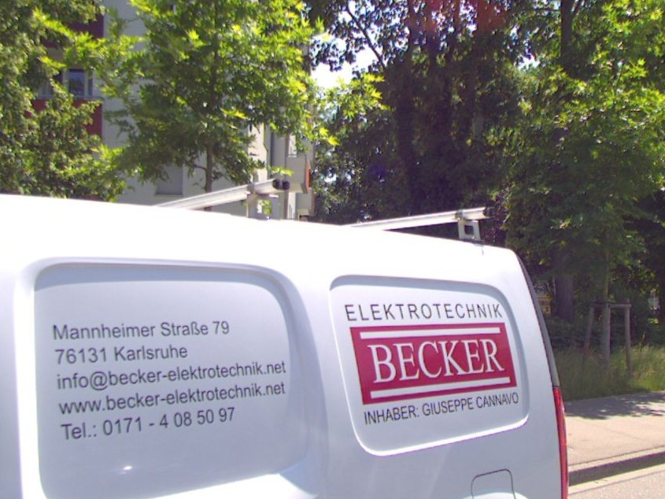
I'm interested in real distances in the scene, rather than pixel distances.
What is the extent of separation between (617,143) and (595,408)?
4.89 metres

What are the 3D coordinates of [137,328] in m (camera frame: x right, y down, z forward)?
(-0.48, 0.19, 1.89)

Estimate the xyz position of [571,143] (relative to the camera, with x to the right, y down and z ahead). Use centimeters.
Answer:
(404, -170, 1337)

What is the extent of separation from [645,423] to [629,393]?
2.61m

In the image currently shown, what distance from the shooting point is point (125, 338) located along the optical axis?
1791 mm

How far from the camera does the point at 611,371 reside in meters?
12.4

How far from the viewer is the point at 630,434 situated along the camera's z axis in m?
8.10

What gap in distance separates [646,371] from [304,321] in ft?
38.8

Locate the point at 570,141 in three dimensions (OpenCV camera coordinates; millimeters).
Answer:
(4062, -1751, 13471)

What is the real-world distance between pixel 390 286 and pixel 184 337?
77 centimetres

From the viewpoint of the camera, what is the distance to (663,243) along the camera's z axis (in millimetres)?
24638

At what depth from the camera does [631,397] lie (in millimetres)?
11041

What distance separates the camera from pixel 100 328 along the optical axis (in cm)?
183

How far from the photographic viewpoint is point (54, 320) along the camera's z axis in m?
1.74

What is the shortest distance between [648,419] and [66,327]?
29.2 feet

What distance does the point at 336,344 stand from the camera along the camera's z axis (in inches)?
89.7

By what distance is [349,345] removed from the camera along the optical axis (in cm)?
228
